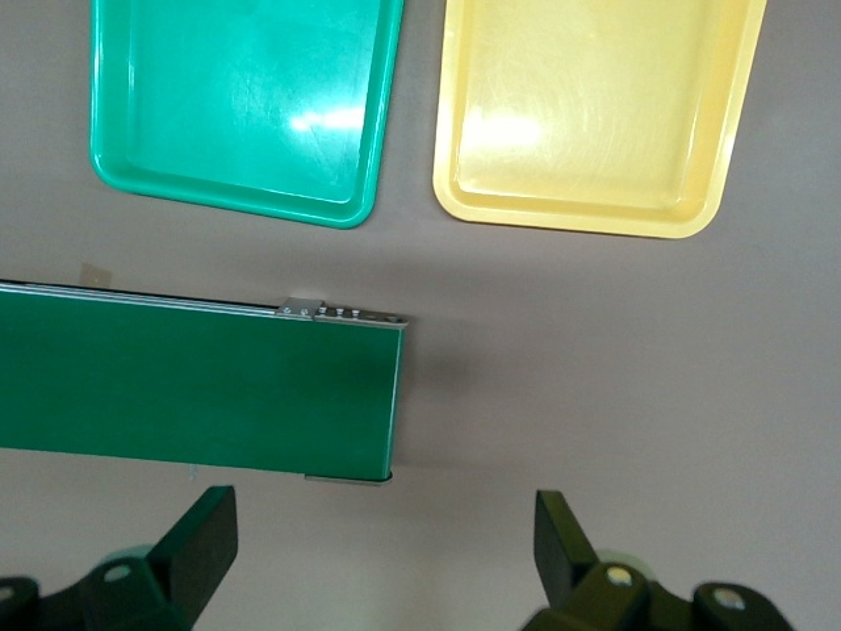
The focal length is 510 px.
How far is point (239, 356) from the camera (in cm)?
44.6
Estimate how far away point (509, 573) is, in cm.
59.2
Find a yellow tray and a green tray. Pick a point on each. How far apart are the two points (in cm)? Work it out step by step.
Yellow tray: pixel (588, 112), depth ≈ 46.4 cm
Green tray: pixel (246, 105), depth ≈ 45.9 cm
Offset in the image plane ≈ 31.2 cm
Depth offset = 46.4 - 45.9 = 0.5 cm
Total distance = sqrt(offset in the image plane^2 + depth offset^2) = sqrt(31.2^2 + 0.5^2) = 31.2 cm
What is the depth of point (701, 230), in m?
0.495
